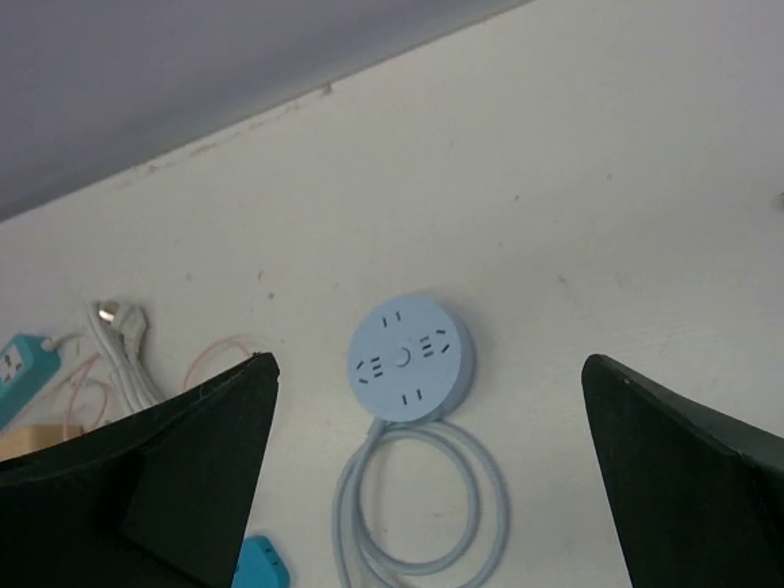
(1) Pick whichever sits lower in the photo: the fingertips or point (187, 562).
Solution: point (187, 562)
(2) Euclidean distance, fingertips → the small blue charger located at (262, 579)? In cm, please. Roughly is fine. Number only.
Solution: 38
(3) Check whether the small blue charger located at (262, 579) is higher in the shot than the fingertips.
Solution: no
